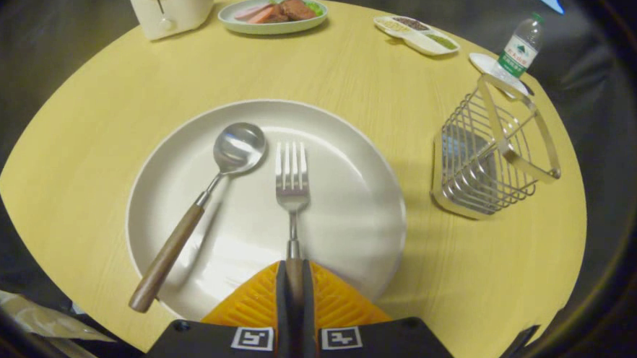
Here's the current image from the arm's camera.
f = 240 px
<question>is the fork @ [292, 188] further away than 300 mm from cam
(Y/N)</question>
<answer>N</answer>
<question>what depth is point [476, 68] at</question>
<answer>348 mm</answer>
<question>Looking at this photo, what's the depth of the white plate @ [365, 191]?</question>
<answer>200 mm</answer>
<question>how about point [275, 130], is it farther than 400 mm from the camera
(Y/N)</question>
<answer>N</answer>
